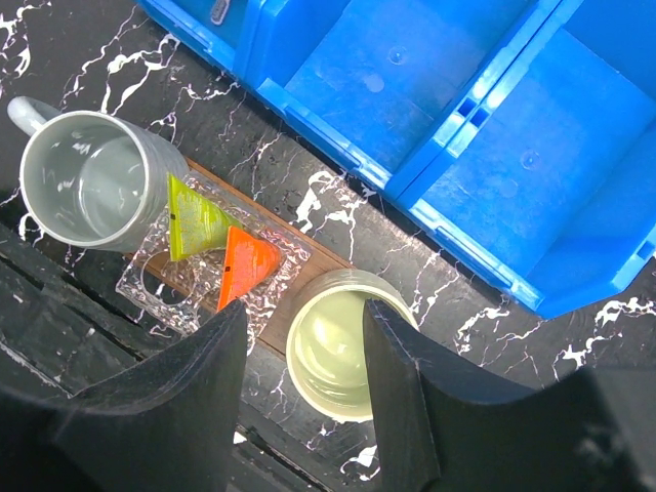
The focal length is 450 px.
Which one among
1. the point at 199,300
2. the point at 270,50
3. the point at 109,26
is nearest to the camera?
the point at 199,300

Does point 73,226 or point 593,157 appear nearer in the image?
point 73,226

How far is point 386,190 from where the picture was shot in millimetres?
345

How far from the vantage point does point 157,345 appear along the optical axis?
409mm

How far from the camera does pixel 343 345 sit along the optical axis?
375mm

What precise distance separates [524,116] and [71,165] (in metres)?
0.39

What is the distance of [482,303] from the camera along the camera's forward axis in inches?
16.09

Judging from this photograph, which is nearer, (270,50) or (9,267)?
(270,50)

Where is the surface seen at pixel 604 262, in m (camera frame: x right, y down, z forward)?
(0.194, 0.012, 0.317)

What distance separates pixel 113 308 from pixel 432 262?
0.30m

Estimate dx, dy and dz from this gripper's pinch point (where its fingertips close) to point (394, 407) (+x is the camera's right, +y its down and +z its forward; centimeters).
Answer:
(2.8, 1.6, -5.3)

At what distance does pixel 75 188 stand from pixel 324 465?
327 mm

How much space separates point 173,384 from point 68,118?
0.28 m

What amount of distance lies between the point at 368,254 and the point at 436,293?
7.1cm

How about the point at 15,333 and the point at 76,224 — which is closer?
the point at 76,224

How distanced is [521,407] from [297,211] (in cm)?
36.8

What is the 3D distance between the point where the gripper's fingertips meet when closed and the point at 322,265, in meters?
0.23

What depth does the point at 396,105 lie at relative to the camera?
0.40m

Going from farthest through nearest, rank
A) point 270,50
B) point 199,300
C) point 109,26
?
point 109,26, point 270,50, point 199,300

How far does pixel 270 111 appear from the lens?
40.4 centimetres

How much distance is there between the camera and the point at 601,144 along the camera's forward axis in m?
0.41

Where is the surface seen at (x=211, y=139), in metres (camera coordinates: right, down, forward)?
(-0.107, -0.097, 0.404)

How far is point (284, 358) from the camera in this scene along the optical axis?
396mm

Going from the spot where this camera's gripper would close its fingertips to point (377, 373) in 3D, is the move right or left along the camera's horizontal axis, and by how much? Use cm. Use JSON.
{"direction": "right", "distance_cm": 2.6}

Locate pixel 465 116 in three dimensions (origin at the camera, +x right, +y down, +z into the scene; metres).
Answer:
(0.090, -0.085, 0.295)

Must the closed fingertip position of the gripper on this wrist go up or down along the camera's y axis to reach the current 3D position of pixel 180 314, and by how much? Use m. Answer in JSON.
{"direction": "down", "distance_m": 0.027}

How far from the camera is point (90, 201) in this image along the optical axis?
362 mm
